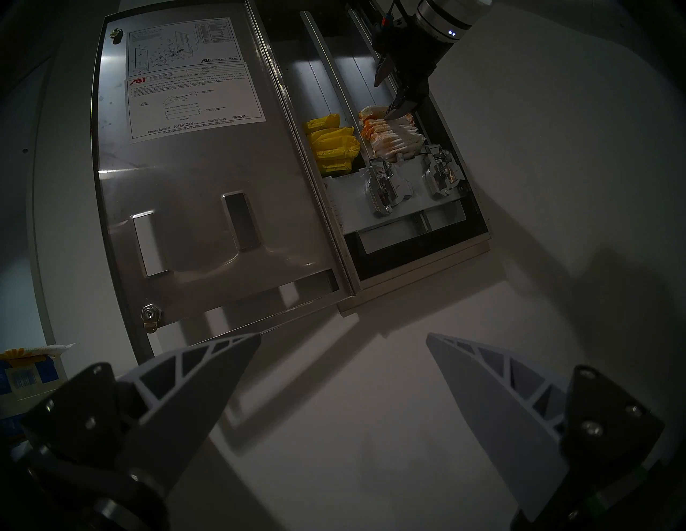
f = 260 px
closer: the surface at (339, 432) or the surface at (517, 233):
surface at (339, 432)
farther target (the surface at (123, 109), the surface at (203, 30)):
surface at (203, 30)
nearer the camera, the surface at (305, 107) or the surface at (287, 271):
surface at (287, 271)
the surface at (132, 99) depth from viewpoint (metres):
0.325
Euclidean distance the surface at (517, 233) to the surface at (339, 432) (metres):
0.549
